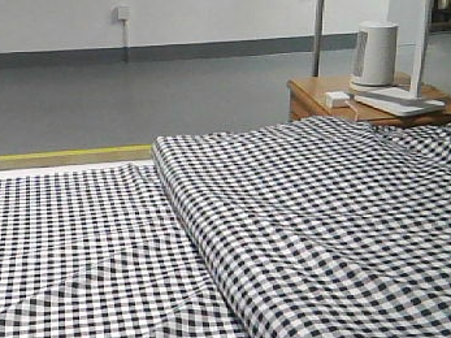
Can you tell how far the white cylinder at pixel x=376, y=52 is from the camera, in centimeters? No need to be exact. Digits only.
194
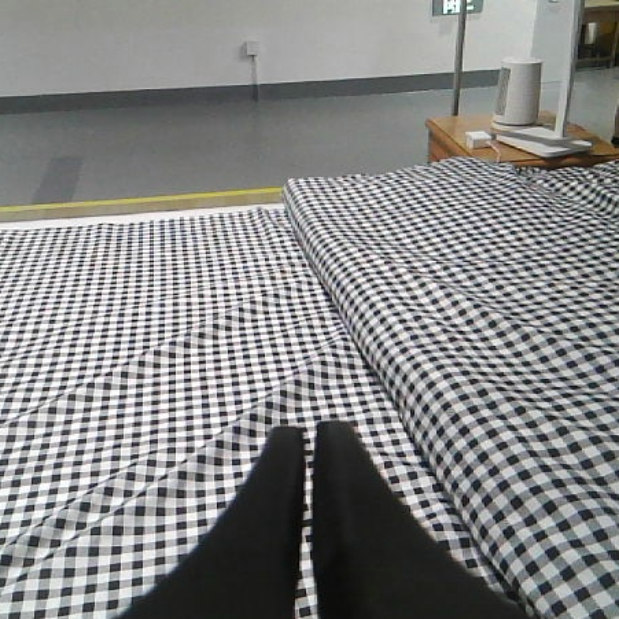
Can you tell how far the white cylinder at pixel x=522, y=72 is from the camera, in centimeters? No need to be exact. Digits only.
192
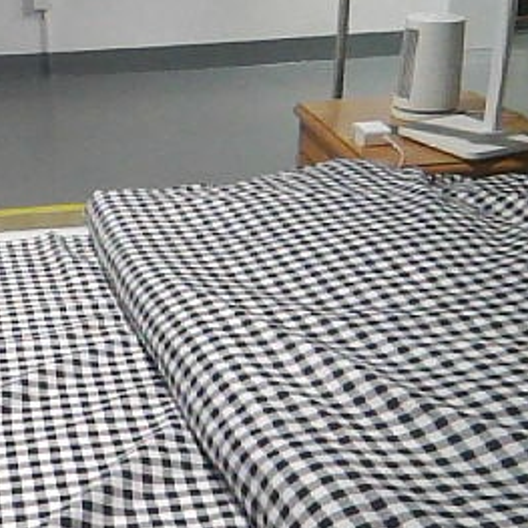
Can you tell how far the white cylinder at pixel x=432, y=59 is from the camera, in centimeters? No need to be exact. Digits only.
194
